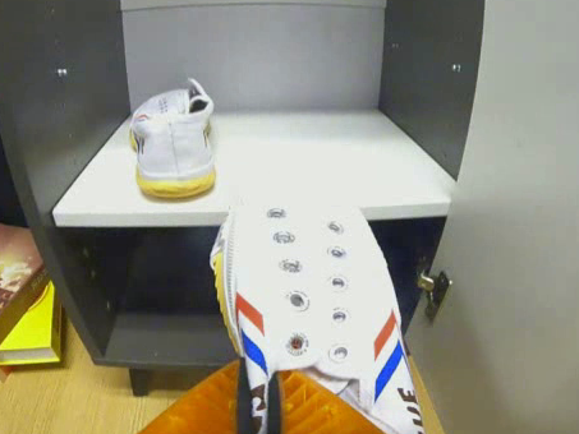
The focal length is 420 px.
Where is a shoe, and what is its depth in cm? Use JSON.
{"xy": [173, 147], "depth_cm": 30.7}
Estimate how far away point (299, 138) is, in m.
0.465
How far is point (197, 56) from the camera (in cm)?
51.2
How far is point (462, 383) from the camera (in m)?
0.307
